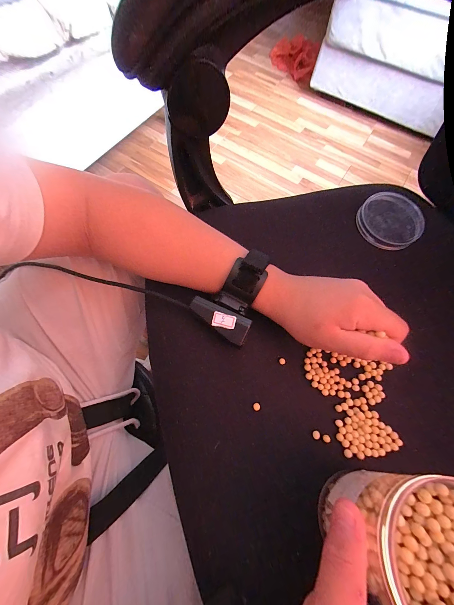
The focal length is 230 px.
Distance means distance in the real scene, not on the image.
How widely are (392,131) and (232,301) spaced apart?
144.5 centimetres

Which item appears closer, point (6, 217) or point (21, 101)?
point (6, 217)

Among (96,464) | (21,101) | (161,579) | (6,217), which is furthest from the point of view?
(21,101)

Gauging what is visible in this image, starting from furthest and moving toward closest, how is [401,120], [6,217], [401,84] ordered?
1. [401,120]
2. [401,84]
3. [6,217]

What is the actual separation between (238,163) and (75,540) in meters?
1.226

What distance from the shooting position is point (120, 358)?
14.76 inches

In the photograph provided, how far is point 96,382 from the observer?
0.342m

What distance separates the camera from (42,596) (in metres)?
0.180

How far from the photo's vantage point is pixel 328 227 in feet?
1.338

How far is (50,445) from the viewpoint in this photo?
183mm

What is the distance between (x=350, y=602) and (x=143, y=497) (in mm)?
271

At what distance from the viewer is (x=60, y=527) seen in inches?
8.03

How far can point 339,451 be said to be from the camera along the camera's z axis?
0.232 metres

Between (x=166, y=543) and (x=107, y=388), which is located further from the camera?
(x=107, y=388)

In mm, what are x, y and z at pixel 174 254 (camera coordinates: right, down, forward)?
(-54, -48, 235)

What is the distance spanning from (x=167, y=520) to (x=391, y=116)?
5.501ft

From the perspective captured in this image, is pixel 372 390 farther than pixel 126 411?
No

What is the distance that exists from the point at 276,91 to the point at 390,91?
63.2 centimetres

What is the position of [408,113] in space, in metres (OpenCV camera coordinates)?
(0.848, -0.883, 1.080)

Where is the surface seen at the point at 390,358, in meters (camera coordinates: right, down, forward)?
(0.134, 0.046, 0.190)

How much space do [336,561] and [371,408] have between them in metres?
0.151

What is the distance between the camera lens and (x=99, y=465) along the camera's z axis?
1.001 feet

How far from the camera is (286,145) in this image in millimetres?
1123
